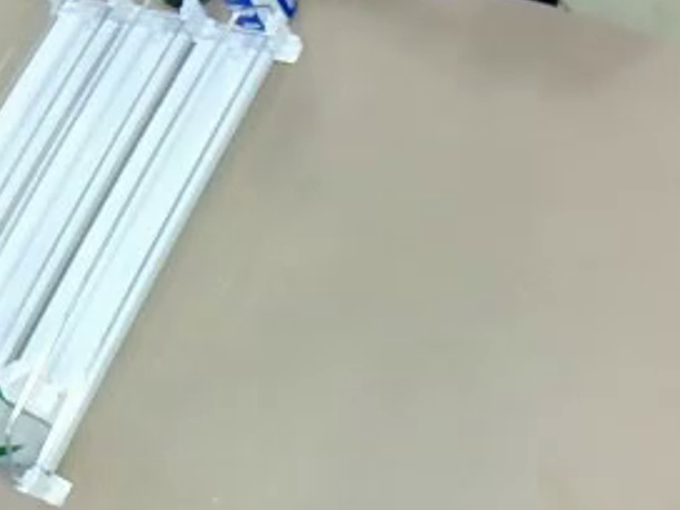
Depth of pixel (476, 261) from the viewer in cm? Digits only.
57.7

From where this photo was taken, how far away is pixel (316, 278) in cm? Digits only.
59.7

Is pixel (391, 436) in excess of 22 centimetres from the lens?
yes

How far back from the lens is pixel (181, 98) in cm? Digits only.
67.9

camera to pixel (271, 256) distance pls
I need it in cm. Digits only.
61.1

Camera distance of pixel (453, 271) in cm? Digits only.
57.7

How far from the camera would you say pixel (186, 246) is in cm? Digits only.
62.9

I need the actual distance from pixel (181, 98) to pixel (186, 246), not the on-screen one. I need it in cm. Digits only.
12.4

